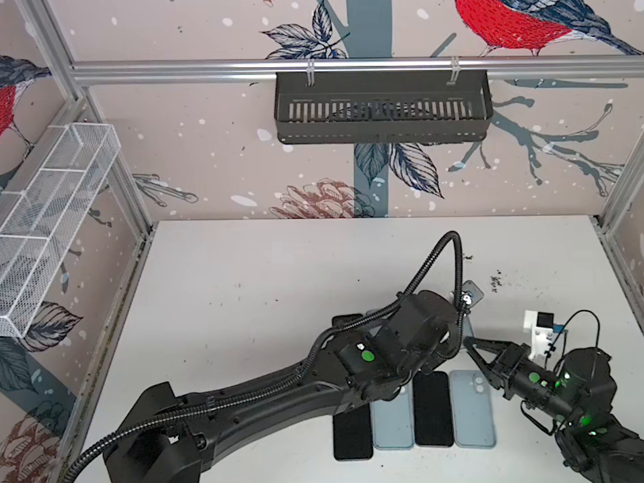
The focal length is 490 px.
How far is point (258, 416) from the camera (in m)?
0.477
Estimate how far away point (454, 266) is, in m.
0.639
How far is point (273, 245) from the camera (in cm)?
122.9
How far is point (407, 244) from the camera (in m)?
1.218
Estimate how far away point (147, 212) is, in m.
1.272
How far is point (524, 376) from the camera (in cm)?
73.4
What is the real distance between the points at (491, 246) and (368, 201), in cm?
33.0
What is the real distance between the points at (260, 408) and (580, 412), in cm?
44.0
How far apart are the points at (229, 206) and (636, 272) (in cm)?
102.1
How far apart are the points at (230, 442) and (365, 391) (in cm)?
16.3
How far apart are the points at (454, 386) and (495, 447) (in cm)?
13.1
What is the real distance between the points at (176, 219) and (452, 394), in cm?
82.5
